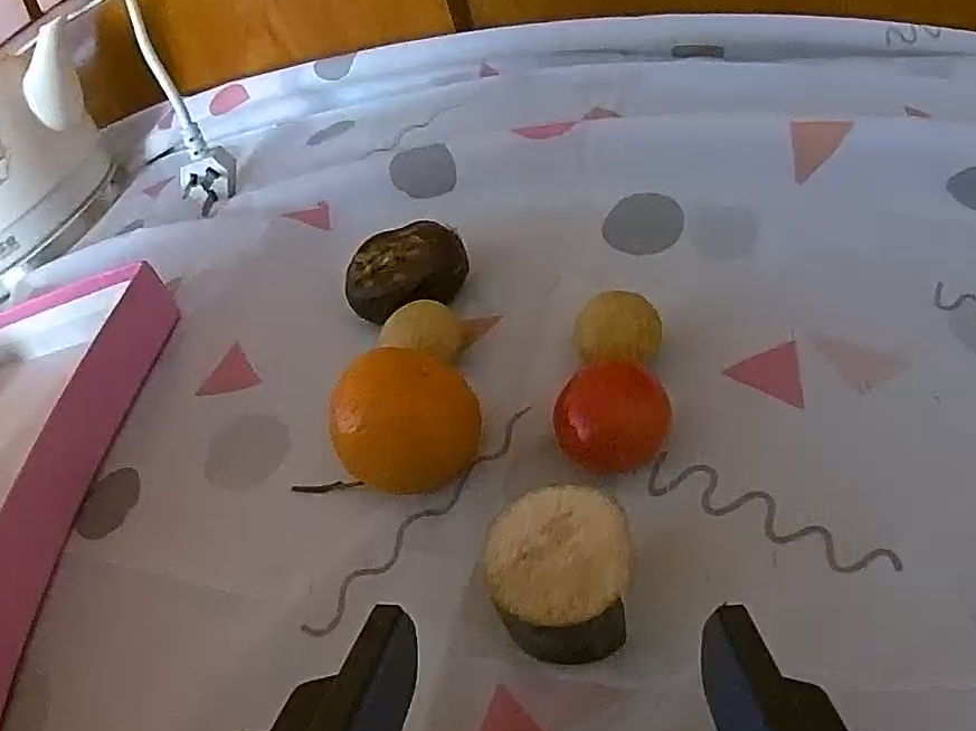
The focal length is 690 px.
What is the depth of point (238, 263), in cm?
27.1
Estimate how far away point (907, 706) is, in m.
0.124
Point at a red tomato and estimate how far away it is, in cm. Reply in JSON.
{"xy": [612, 417], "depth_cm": 16.7}
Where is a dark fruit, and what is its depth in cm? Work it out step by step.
Location: (408, 272)
Opposite edges: (345, 289), (465, 251)
Size in pixels = √((465 − 345)² + (289 − 251)²) = 126 px
Actual size ≈ 4.4 cm
Depth = focal length × actual size ÷ size in pixels = 690 × 4.4 ÷ 126 = 24.1 cm
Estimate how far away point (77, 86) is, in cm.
34.2
